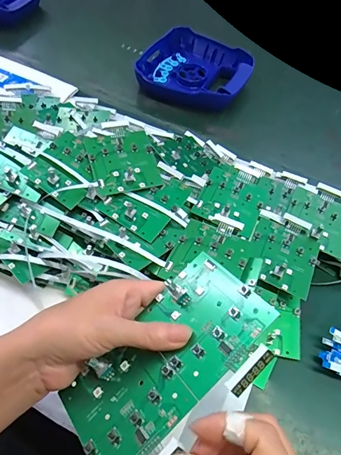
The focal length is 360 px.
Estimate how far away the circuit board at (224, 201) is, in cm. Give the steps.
Edge pixels: (201, 189), (259, 216)
True span ≈ 7.8 cm
Span in the image = √((259 - 201)² + (216 - 189)²) = 64 px
Depth = focal length × true span / span in the image = 360 × 7.8 / 64 = 43.9 cm
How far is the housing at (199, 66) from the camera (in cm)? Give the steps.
Edge pixels: (143, 52), (240, 91)
True span ≈ 18.3 cm
Span in the image = √((240 - 143)² + (91 - 52)²) = 105 px
Depth = focal length × true span / span in the image = 360 × 18.3 / 105 = 62.7 cm
